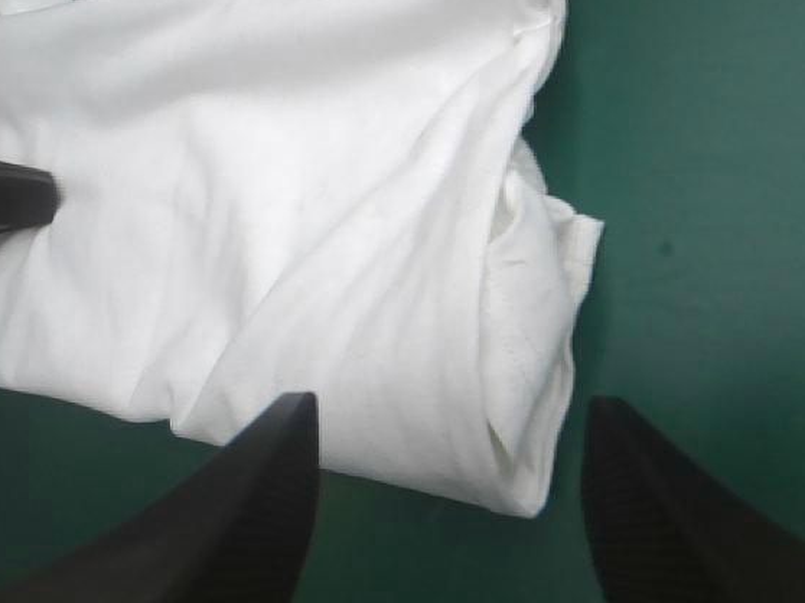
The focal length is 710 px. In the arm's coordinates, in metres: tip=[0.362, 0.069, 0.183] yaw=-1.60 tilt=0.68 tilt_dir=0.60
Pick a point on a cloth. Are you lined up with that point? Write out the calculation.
Cloth: at (308, 205)
Where the gripper would land, going straight down: (594, 419)
Gap right in the image ≈ -0.107 m
Gap up in the image ≈ 0.075 m
Image right, in the arm's axes = (cos(yaw), sin(yaw)) = (cos(-1.60), sin(-1.60)) = (-0.029, -1.000)
Image up, in the arm's axes = (-sin(yaw), cos(yaw)) = (1.000, -0.029)
Move = gap right × image right + gap up × image up = -0.107 × (-0.029, -1.000) + 0.075 × (1.000, -0.029) = (0.078, 0.105) m
Goal = tip + move = (0.362, 0.069) + (0.078, 0.105) = (0.440, 0.174) m
Distance to move = √(0.078² + 0.105²) = 0.131 m
Lined up (within 0.02 m)? 0.131 ≥ 0.02, so no
